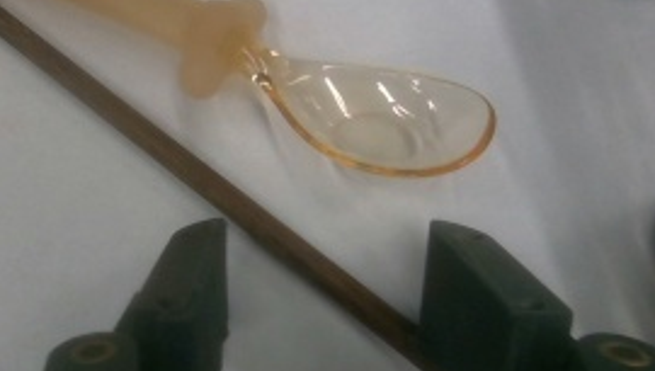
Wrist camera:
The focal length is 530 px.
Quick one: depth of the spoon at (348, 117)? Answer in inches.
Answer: 4.6 inches
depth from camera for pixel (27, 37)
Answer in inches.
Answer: 4.3 inches
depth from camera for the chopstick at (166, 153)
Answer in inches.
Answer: 4.3 inches
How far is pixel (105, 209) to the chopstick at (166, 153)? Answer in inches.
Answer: 0.7 inches
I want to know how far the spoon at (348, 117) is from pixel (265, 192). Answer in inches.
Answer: 0.9 inches
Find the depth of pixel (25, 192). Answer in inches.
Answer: 4.2 inches
